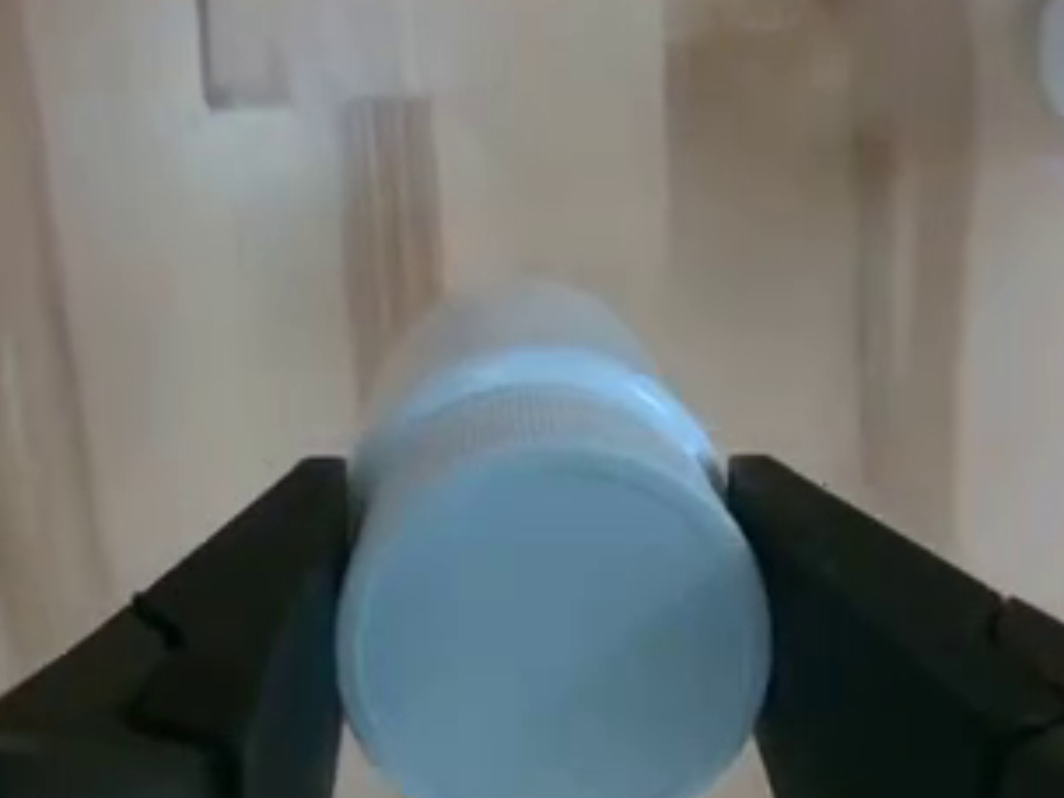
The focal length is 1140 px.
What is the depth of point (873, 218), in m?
0.219
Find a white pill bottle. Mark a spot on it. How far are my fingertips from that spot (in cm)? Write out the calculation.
Where the fingertips would meet: at (559, 524), depth ≈ 10.9 cm
White pill bottle: at (547, 593), depth ≈ 8.7 cm
Forward = object depth - fingertip depth = 8.7 - 10.9 = -2.2 cm
Right of the fingertips ≈ -0.3 cm
Down from the fingertips ≈ 0.2 cm
Total distance = sqrt(forward^2 + right^2 + down^2) = sqrt((-2.2)^2 + (-0.3)^2 + 0.2^2) = 2.2 cm
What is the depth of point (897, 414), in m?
0.225
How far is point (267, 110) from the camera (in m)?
0.218
